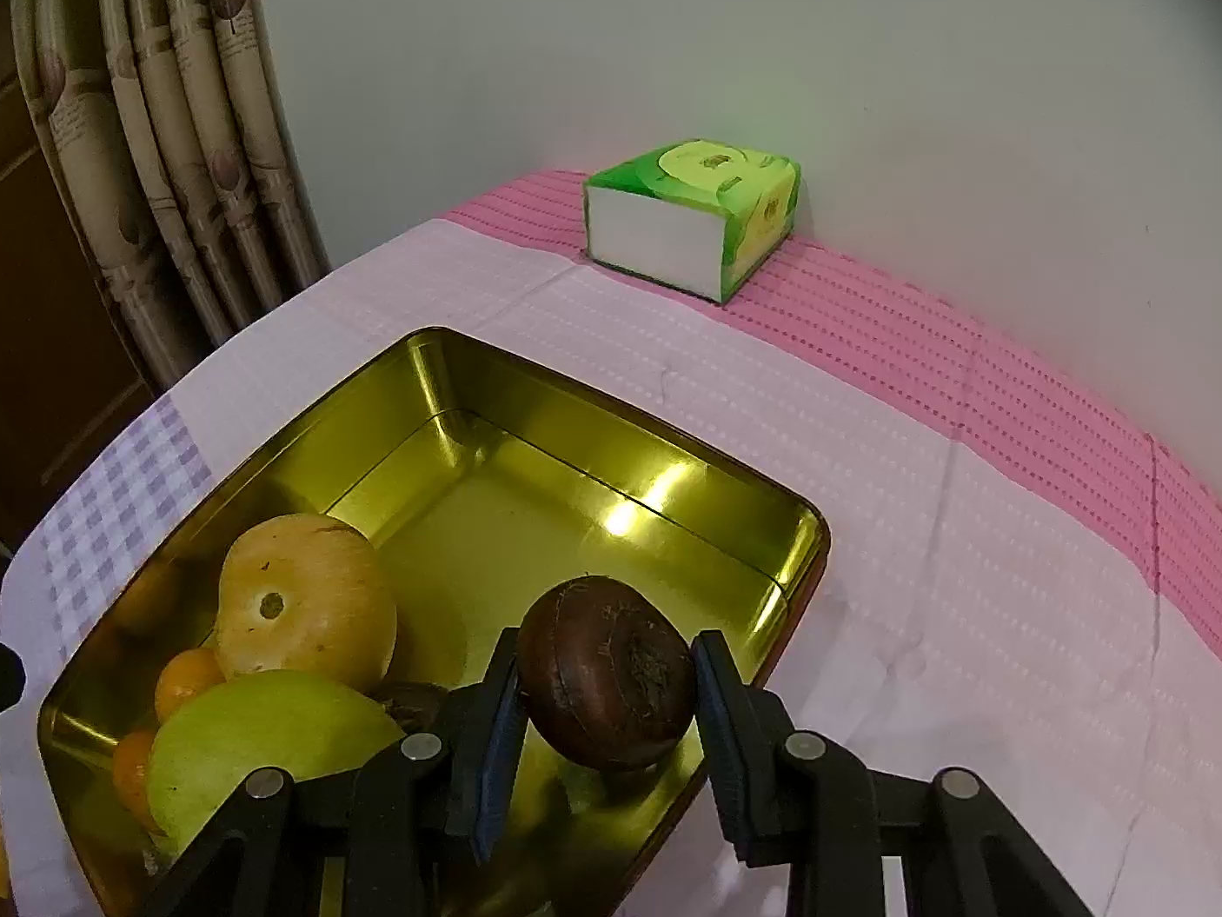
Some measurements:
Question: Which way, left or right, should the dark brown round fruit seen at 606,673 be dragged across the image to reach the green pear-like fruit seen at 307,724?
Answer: left

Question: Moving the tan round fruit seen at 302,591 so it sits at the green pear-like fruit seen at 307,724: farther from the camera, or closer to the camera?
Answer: closer

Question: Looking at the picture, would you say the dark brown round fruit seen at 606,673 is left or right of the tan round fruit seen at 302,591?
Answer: right

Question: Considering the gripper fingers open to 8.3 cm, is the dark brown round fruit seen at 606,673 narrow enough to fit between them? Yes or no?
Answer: yes

